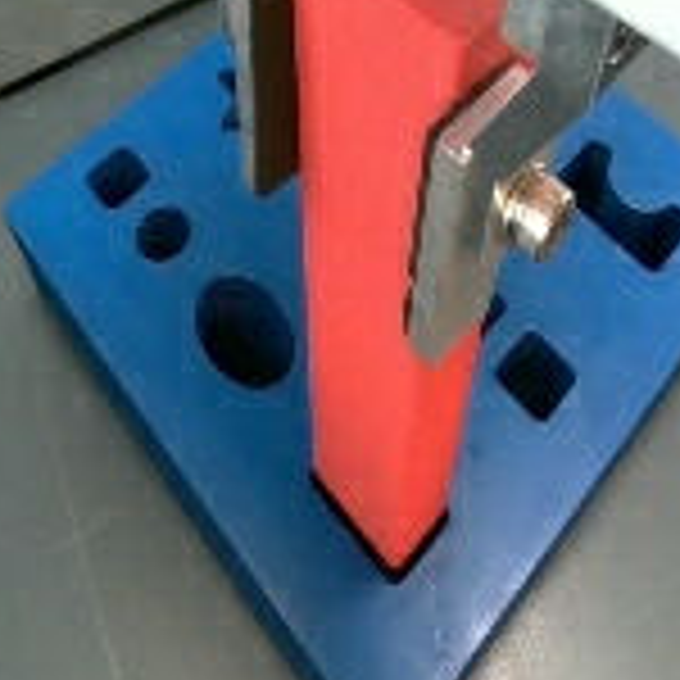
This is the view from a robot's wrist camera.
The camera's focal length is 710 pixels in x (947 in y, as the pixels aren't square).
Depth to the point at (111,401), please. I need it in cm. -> 31.4 centimeters
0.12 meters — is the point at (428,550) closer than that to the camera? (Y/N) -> N
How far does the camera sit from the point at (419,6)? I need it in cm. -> 11.6 centimeters
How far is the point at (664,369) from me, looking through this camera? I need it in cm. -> 26.3 centimeters
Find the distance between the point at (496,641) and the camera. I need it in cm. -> 27.0 centimeters
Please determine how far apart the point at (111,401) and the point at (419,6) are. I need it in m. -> 0.237 meters
